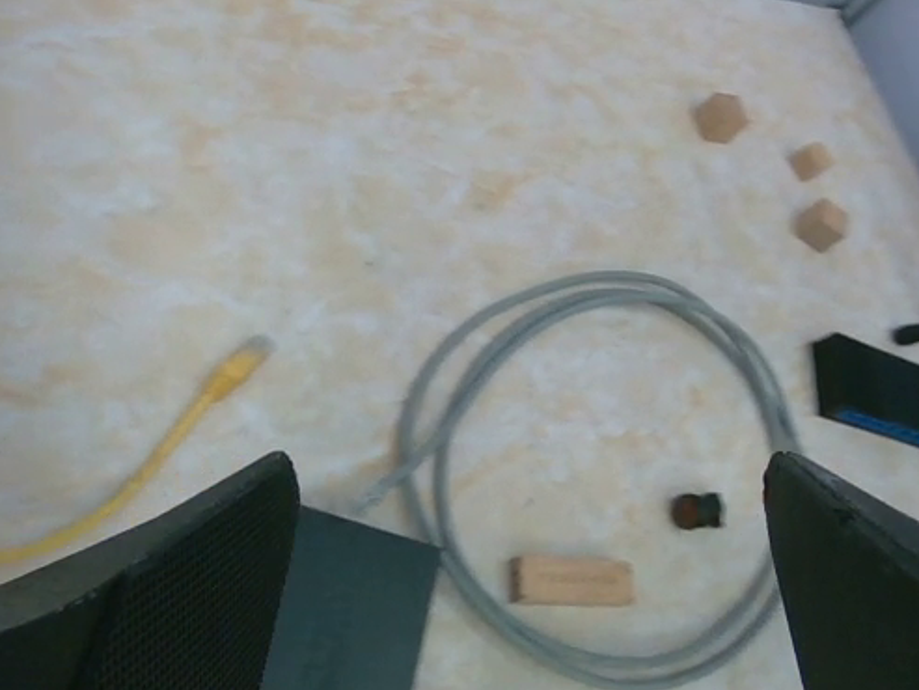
The distance from the fingertips to the wooden block located at [554, 579] is 32.8 centimeters.
